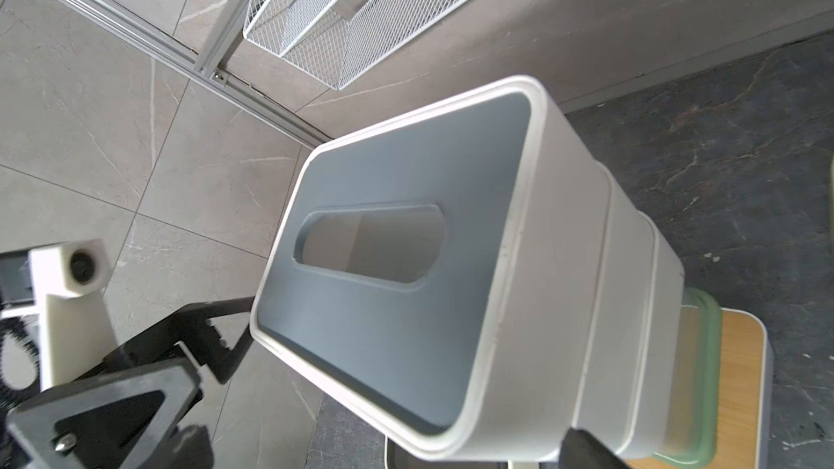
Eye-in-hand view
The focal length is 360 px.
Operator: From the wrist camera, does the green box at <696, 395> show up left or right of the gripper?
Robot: right
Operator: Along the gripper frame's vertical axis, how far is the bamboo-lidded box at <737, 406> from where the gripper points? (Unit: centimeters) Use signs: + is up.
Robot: -12.3
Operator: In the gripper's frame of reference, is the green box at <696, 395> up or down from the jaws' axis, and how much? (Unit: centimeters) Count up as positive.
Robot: -12.6
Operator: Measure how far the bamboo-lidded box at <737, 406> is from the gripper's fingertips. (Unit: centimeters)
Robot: 29.6
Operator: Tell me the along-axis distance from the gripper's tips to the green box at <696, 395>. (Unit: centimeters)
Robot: 12.8
